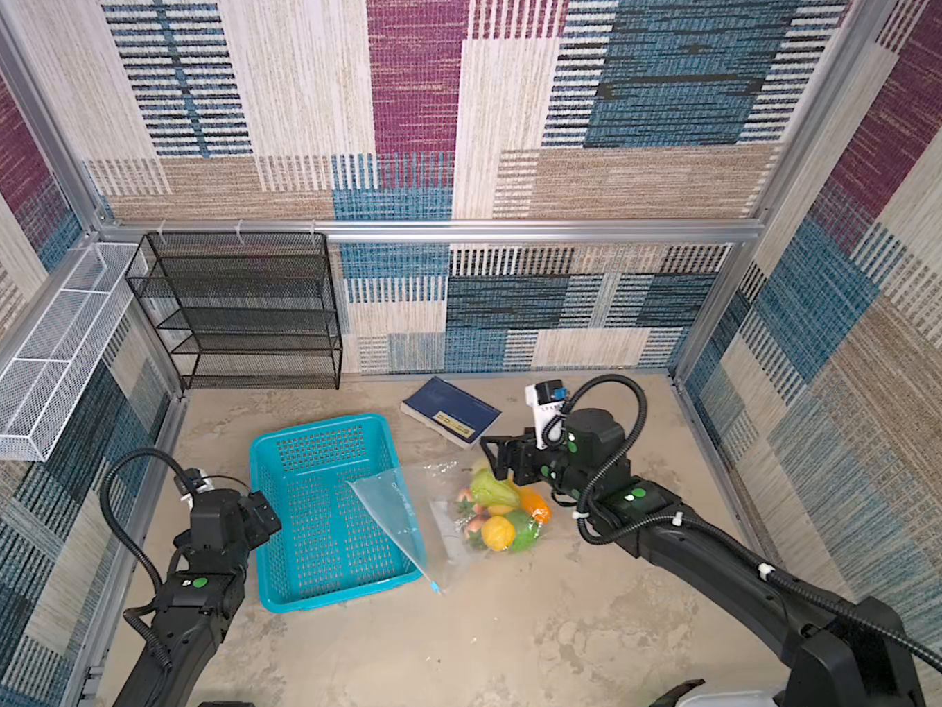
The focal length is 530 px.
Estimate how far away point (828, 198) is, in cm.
81.8
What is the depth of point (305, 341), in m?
1.181
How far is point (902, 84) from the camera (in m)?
0.695
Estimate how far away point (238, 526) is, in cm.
65.4
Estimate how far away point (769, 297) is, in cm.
95.6
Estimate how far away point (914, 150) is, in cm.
67.6
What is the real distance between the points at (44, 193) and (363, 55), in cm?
54.4
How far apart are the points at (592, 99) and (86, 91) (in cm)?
76.6
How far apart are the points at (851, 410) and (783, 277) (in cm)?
26.9
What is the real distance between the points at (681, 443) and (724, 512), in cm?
17.5
